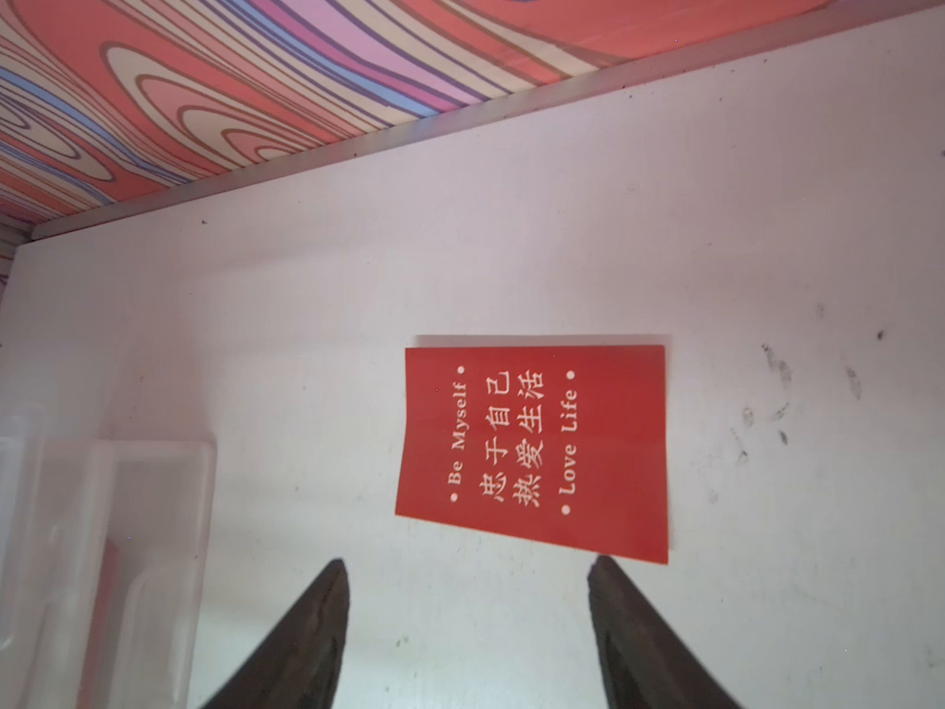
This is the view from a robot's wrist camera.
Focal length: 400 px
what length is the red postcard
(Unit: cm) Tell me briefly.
Tip to tip, the red postcard measures about 14.5 centimeters.

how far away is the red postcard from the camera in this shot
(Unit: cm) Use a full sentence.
The distance from the camera to the red postcard comes out to 21.4 centimeters.

